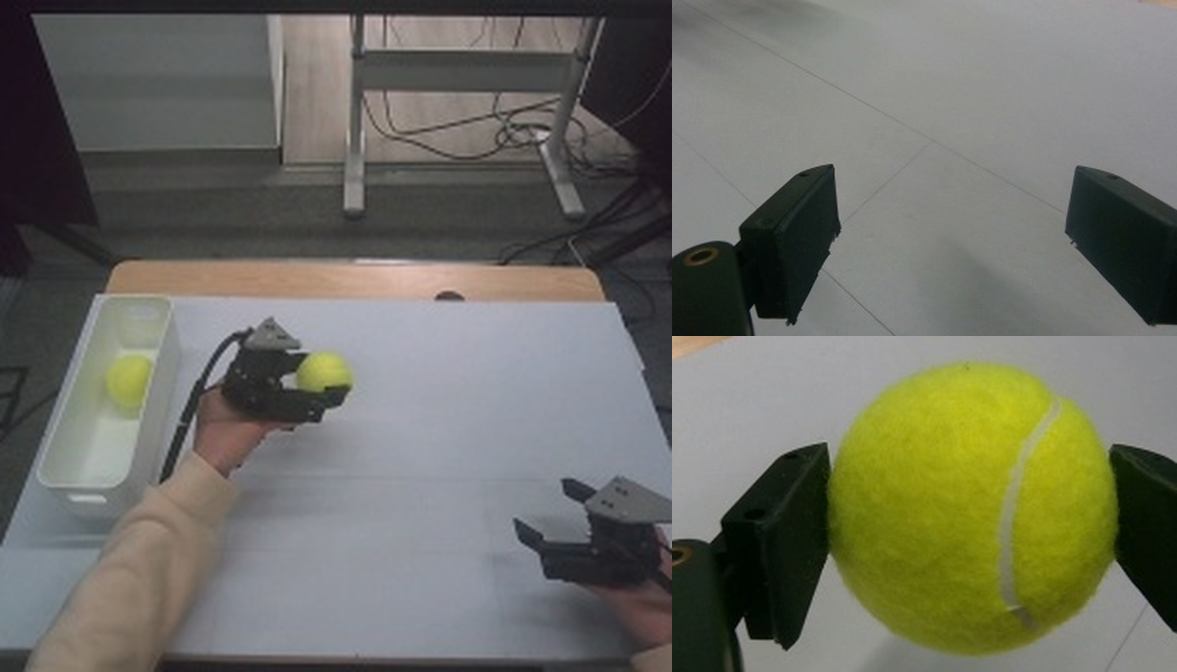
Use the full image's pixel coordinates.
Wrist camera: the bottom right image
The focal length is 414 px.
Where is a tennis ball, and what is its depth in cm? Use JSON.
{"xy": [971, 504], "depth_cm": 8.1}
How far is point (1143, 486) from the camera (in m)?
0.094
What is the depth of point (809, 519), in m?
0.093
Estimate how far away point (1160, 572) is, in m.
0.090
